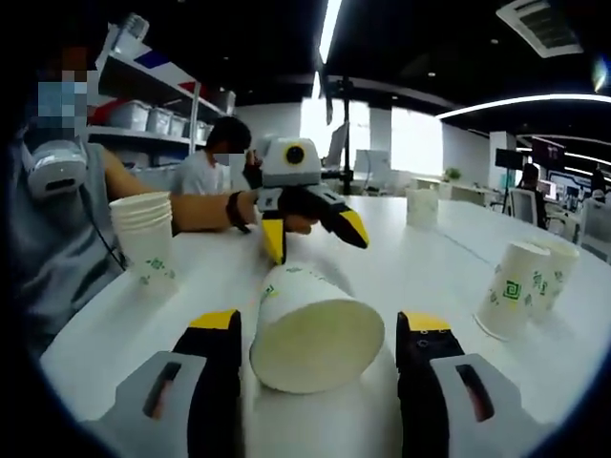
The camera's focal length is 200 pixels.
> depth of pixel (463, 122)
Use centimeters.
It's 414.6 cm away.
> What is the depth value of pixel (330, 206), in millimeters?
That's 214 mm.
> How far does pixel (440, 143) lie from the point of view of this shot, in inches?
Close to 176.6 in.
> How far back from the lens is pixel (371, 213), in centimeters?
The camera is 57.7 cm from pixel (371, 213).
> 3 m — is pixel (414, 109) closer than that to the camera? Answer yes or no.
No.
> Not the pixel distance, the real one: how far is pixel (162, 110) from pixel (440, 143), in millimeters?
Straight line: 5954 mm.
